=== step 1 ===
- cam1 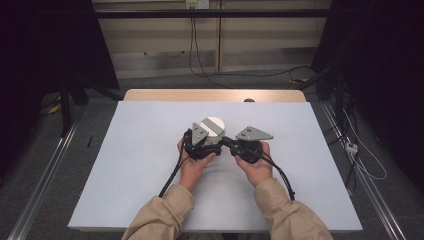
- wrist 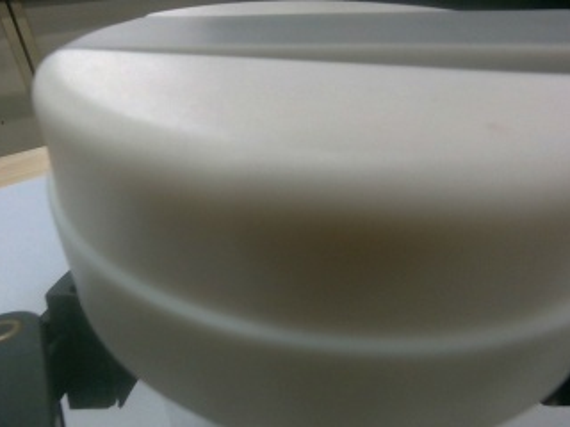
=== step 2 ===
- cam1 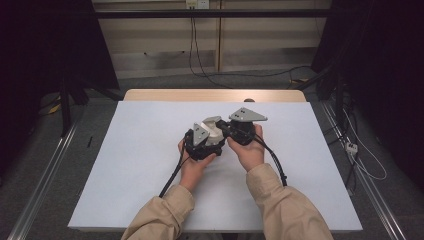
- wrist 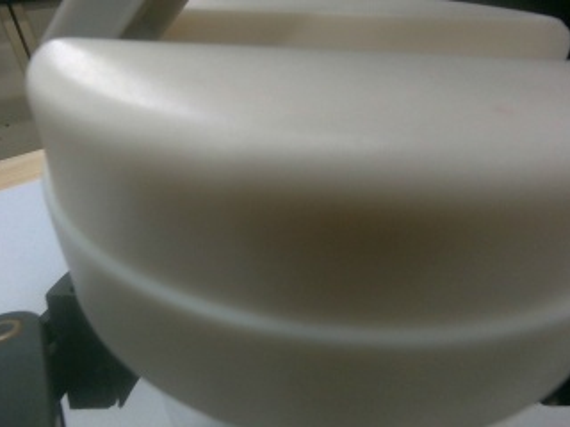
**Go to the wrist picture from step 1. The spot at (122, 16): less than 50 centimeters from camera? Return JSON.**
{"value": false}

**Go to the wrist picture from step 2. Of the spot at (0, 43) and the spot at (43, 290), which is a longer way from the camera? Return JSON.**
{"value": "spot at (0, 43)"}

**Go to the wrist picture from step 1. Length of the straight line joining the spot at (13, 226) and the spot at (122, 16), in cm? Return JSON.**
{"value_cm": 127.2}

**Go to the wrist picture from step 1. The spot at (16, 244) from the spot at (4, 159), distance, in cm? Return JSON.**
{"value_cm": 16.4}

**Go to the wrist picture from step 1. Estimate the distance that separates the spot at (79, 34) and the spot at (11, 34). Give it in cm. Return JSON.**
{"value_cm": 18.3}

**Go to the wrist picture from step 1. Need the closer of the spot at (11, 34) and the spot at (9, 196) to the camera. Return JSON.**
{"value": "spot at (9, 196)"}

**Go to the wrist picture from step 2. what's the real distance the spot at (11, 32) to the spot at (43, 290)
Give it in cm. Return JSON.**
{"value_cm": 122.3}

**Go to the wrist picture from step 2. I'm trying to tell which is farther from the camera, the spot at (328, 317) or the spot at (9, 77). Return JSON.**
{"value": "spot at (9, 77)"}

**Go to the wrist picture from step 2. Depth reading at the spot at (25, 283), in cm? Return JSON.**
{"value_cm": 17.6}

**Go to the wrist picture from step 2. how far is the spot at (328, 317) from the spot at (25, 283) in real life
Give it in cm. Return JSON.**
{"value_cm": 18.0}

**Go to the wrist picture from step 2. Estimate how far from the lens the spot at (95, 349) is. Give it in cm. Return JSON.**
{"value_cm": 7.1}

